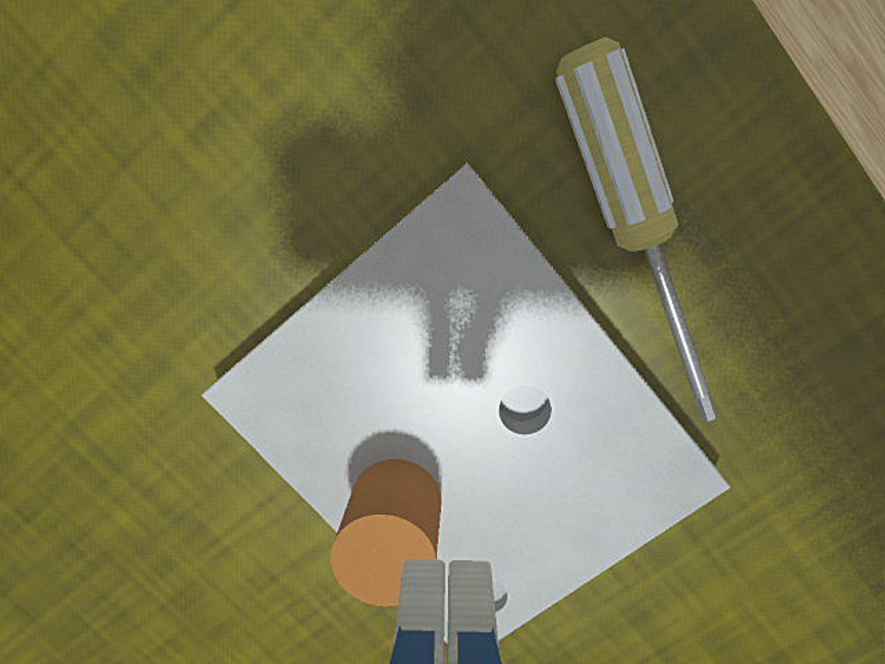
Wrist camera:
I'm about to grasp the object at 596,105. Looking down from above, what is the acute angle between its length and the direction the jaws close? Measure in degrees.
about 66 deg
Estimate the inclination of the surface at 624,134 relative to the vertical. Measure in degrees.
about 83 deg
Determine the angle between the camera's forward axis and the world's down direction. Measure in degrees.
about 16 deg
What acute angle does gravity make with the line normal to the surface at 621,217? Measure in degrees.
about 54 deg
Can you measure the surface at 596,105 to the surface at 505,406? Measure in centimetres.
about 11 centimeters
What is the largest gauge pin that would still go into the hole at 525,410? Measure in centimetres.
about 2 centimeters
